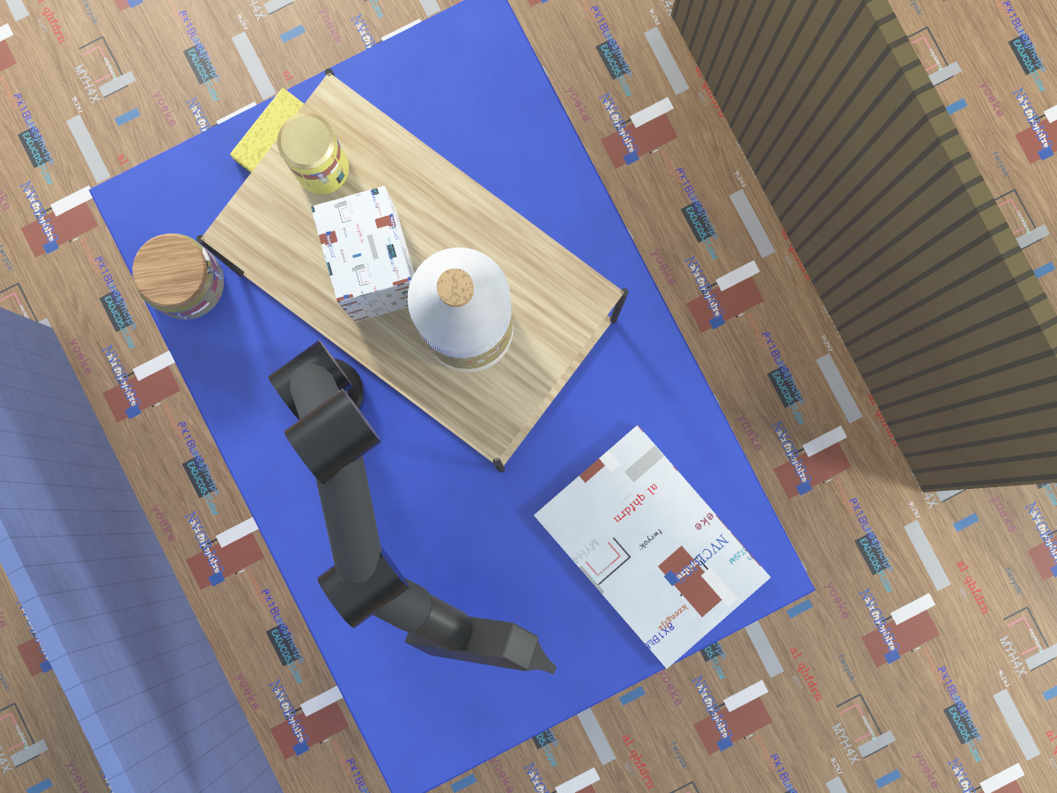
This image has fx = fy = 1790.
the box at pixel (365, 253) depth estimate: 161 centimetres
point-to-point distance the bottle at pixel (462, 308)–point (517, 235): 31 centimetres
measured depth of the can at pixel (313, 152): 164 centimetres
farther object (the bottle at pixel (462, 308) | the book at pixel (652, 546)): the book
3D dist point (705, 267) to point (65, 175): 95 centimetres
depth of point (705, 267): 263 centimetres
further back: point (644, 564) or point (65, 175): point (65, 175)
range the box at pixel (365, 253) to the can at pixel (313, 152): 11 centimetres
